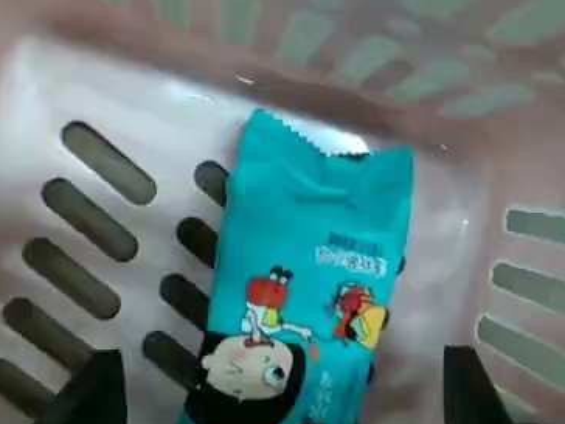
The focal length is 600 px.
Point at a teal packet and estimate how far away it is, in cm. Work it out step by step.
Location: (291, 316)
Edge pixels: (208, 315), (375, 363)
Size in pixels = sqrt((375 - 208)^2 + (363 - 315)^2) = 174 px
Real size ≈ 4.5 cm
Depth = focal length * real size / size in pixels = 600 * 4.5 / 174 = 15.5 cm
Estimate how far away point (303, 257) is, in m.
0.155
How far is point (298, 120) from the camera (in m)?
0.186
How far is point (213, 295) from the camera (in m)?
0.153
